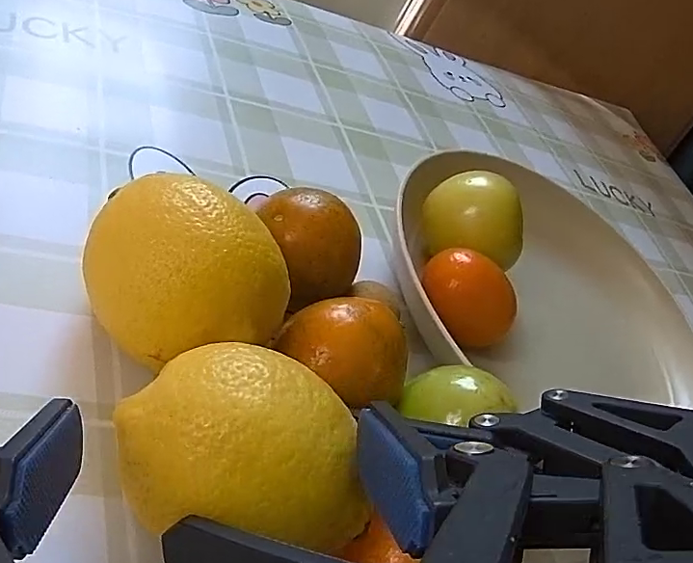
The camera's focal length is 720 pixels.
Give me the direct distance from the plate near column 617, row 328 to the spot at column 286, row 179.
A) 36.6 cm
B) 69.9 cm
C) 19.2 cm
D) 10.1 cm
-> C) 19.2 cm
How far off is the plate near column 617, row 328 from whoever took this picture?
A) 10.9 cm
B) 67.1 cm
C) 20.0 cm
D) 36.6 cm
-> D) 36.6 cm
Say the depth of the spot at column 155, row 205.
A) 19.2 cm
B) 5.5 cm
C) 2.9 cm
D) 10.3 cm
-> A) 19.2 cm
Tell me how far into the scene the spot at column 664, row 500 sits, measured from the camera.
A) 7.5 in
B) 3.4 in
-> B) 3.4 in
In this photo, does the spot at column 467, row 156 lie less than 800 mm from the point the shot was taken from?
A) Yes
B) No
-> A) Yes
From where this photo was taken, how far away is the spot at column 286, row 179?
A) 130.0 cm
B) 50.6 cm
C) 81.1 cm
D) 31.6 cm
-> D) 31.6 cm
